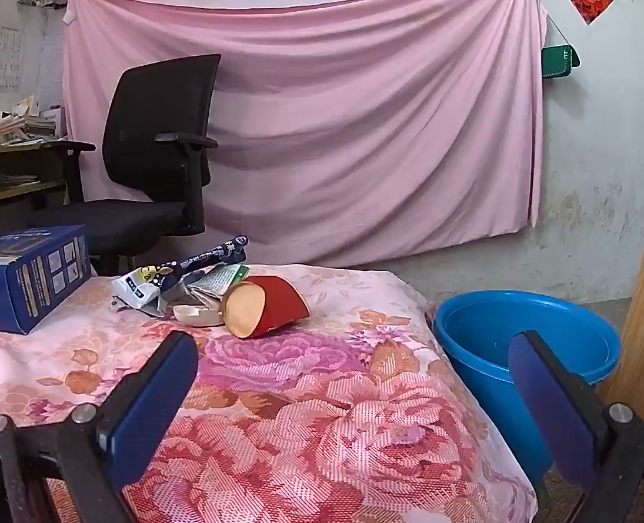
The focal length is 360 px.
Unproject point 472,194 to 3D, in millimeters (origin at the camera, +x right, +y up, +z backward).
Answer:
(550, 242, -1226)

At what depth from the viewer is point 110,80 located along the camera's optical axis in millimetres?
1059

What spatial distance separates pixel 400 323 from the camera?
36.5 centimetres

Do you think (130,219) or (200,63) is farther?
(200,63)

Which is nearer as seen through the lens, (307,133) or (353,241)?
(307,133)

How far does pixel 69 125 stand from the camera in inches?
40.28

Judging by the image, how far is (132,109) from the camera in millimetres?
1056

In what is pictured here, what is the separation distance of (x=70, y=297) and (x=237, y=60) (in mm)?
1022

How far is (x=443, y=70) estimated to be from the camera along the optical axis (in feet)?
3.678

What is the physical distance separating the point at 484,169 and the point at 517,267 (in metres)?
0.483

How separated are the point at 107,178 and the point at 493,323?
4.275ft

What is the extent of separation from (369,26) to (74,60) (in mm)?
1133

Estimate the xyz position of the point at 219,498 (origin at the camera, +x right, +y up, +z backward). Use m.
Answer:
(-0.051, -0.114, -0.141)

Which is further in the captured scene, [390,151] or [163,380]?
[390,151]

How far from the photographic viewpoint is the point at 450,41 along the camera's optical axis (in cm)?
108.2

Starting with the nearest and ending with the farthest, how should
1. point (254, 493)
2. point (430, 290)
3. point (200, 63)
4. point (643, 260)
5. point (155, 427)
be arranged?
point (155, 427) < point (254, 493) < point (643, 260) < point (200, 63) < point (430, 290)

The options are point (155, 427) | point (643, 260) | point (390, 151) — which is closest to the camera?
point (155, 427)

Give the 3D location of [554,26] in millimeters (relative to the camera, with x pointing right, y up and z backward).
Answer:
(962, 971, -1031)

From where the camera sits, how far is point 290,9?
3.396 feet

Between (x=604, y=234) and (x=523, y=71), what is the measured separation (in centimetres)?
90.5

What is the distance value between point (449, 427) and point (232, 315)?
211 millimetres

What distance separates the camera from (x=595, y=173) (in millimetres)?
1269

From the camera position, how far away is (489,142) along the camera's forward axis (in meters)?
1.162
